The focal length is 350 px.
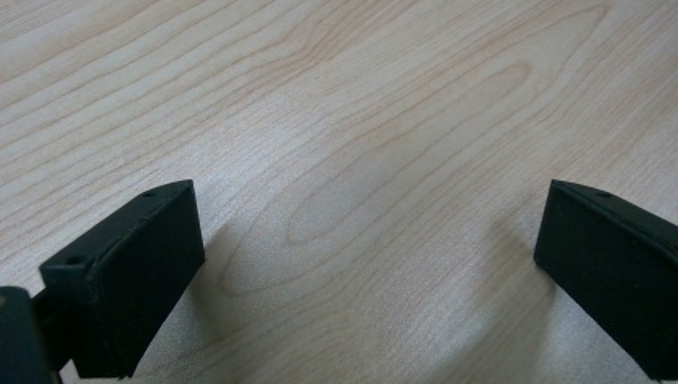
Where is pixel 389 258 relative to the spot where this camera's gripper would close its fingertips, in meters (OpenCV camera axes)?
(0.004, 0.017, -0.012)

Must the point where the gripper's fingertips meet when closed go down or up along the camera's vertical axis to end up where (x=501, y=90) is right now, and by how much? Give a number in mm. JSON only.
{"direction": "up", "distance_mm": 38}

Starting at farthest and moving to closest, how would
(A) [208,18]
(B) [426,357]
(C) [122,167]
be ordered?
(A) [208,18] > (C) [122,167] > (B) [426,357]

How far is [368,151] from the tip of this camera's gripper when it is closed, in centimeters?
1.5

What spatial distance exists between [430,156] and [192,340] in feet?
0.287

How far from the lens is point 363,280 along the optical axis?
97mm

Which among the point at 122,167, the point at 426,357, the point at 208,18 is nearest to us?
the point at 426,357

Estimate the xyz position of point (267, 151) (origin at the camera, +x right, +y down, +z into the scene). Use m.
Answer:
(-0.023, -0.013, 0.113)

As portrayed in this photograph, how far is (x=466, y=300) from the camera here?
9.5cm

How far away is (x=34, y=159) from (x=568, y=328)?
0.553 feet

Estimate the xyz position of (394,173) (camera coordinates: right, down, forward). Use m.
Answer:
(0.017, -0.006, 0.110)

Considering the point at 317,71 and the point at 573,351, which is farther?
the point at 317,71

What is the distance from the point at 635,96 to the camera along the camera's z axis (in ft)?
0.402

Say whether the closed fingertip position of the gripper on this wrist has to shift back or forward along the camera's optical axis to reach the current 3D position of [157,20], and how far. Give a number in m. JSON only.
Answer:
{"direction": "forward", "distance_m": 0.025}

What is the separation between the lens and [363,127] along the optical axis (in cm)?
11.7

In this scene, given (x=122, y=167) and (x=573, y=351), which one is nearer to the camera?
(x=573, y=351)

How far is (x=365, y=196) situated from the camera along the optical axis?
10.7 centimetres

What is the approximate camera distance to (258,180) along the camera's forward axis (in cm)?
10.9

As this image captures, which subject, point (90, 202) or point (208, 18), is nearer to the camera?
point (90, 202)

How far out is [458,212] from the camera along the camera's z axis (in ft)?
0.344

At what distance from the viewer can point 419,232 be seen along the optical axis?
0.336ft

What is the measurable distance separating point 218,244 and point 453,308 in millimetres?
69

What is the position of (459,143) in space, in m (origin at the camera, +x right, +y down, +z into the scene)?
(0.040, -0.016, 0.114)

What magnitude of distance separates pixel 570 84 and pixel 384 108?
6.9cm

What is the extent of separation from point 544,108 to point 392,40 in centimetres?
6.0

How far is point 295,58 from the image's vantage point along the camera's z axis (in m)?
0.129
